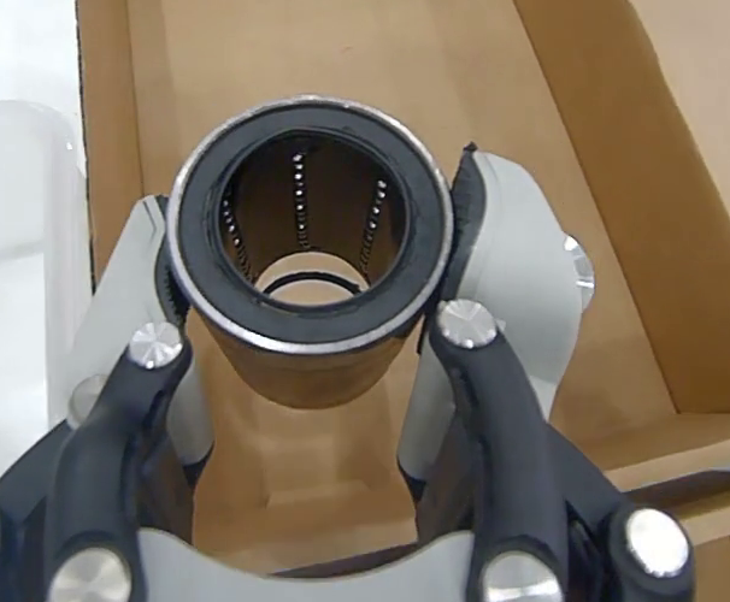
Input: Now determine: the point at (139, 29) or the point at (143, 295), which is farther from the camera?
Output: the point at (139, 29)
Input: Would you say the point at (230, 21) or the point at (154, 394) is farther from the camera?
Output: the point at (230, 21)
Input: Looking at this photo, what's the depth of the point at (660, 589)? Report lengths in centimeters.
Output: 7.2 cm
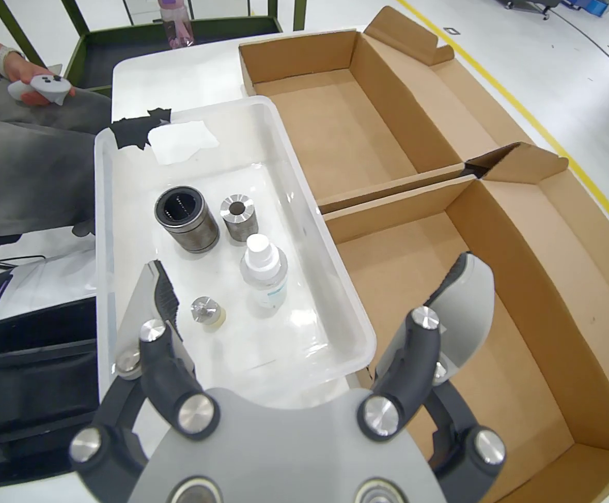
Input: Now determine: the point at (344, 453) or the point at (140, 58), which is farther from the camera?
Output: the point at (140, 58)
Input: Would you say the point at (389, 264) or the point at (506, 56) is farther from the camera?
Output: the point at (506, 56)
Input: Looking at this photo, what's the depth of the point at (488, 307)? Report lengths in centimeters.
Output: 8.3 cm
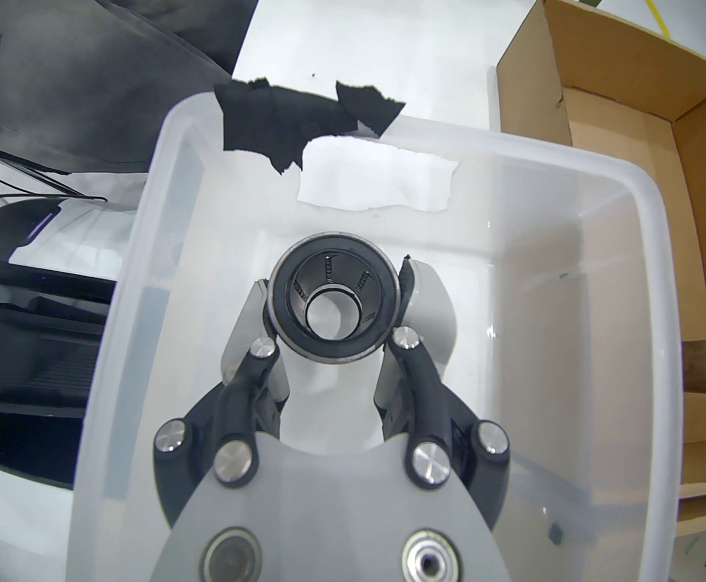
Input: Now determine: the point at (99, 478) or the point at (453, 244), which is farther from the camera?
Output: the point at (453, 244)
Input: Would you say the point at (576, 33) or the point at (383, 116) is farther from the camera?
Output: the point at (576, 33)
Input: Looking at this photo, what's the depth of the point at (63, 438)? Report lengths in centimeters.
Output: 41.0 cm
